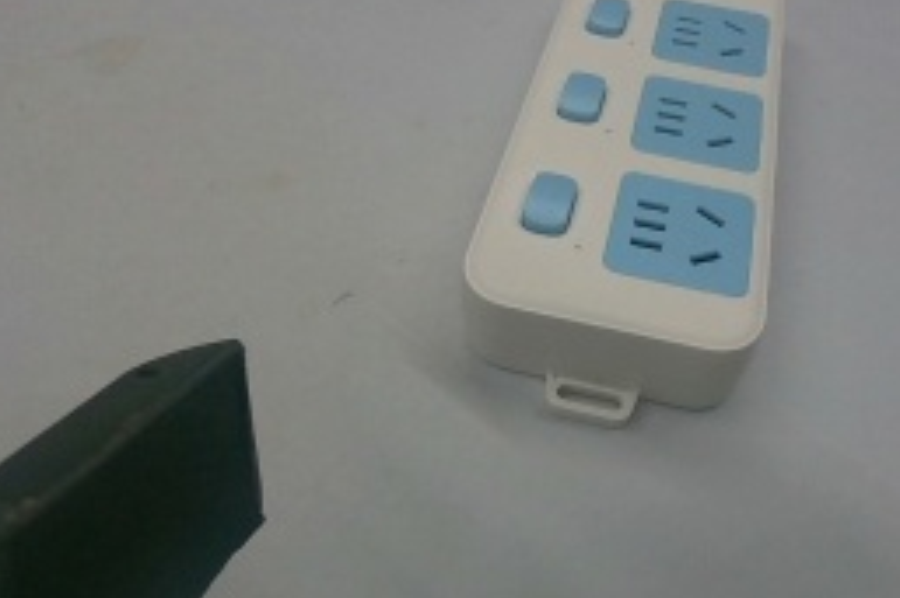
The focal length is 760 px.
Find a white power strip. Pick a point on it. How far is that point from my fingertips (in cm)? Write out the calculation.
Where the fingertips would meet: at (615, 361), depth ≈ 11.2 cm
White power strip: at (614, 260), depth ≈ 17.9 cm
Forward = object depth − fingertip depth = 17.9 − 11.2 = 6.7 cm
Right of the fingertips ≈ 0.5 cm
Down from the fingertips ≈ -2.0 cm
Distance = √(forward² + right² + down²) = √(6.7² + 0.5² + (-2.0)²) = 7.0 cm
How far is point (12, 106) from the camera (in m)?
0.238
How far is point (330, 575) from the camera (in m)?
0.160
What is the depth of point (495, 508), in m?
0.172
